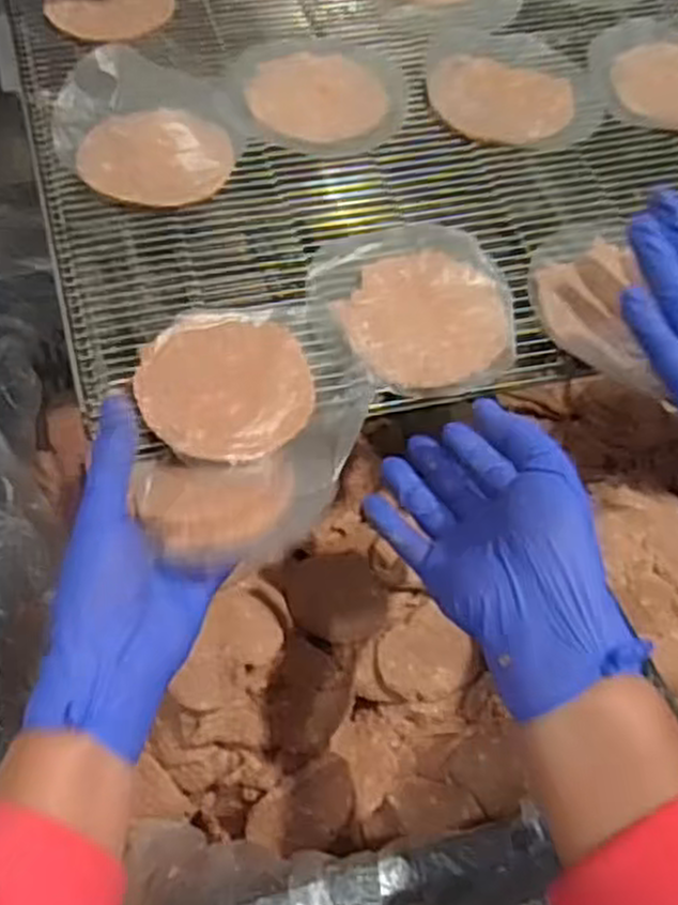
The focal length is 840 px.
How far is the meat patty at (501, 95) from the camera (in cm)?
54.3
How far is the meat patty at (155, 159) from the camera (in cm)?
51.1
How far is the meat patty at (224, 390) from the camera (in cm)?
43.3
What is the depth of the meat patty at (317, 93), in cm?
53.6
